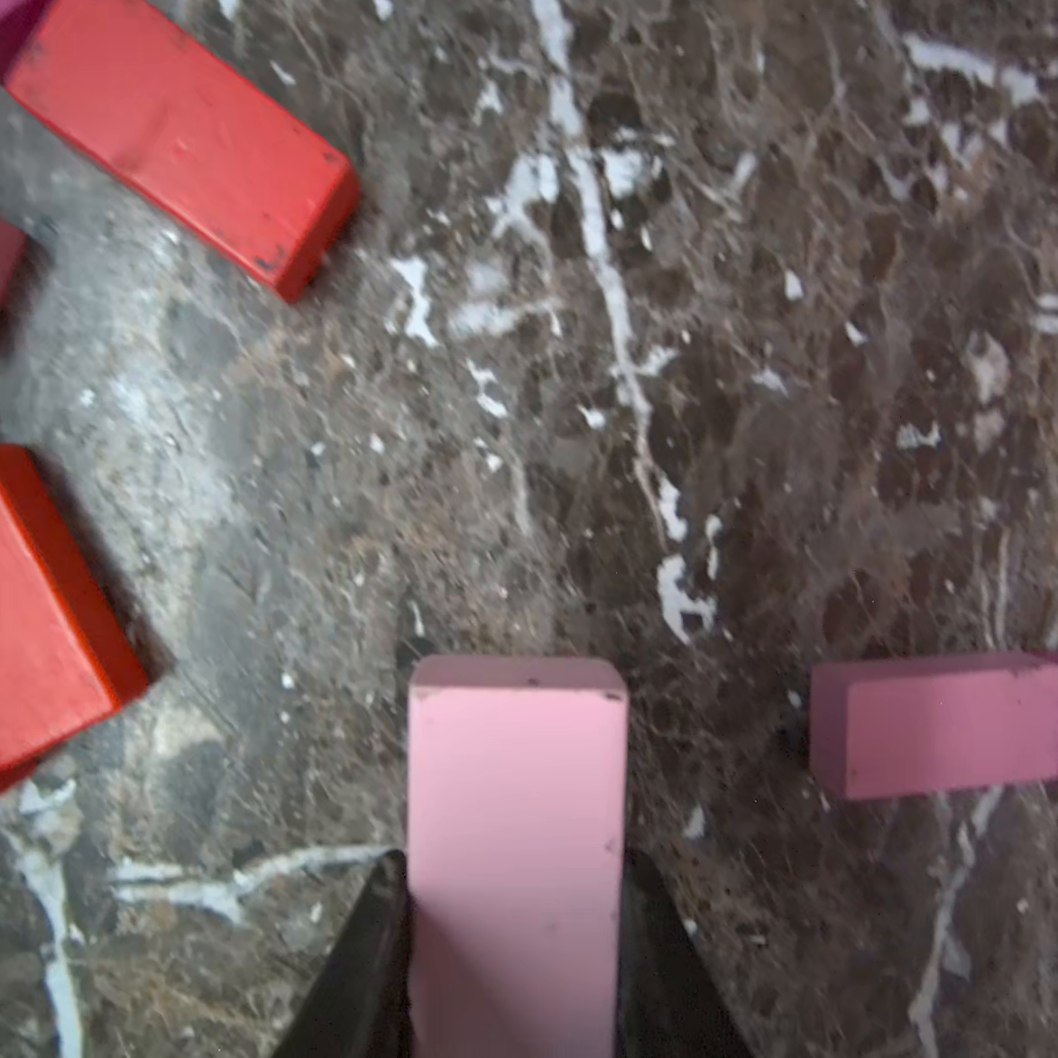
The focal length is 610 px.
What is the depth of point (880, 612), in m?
0.164
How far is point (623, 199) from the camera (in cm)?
14.8
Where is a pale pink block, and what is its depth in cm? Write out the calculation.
Pixel: (515, 725)
Opposite edges: (409, 856), (623, 861)
Apparent size = √((623 - 409)² + (861 - 856)²) = 214 px
Actual size ≈ 2.9 cm
Distance from the camera = focal length · actual size / apparent size = 610 · 2.9 / 214 = 8.3 cm
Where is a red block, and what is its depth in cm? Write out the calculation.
Pixel: (112, 75)
Opposite edges: (141, 193), (232, 70)
Apparent size = √((232 - 141)² + (193 - 70)²) = 153 px
Actual size ≈ 3.0 cm
Distance from the camera = focal length · actual size / apparent size = 610 · 3.0 / 153 = 12.0 cm
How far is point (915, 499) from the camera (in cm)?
16.3
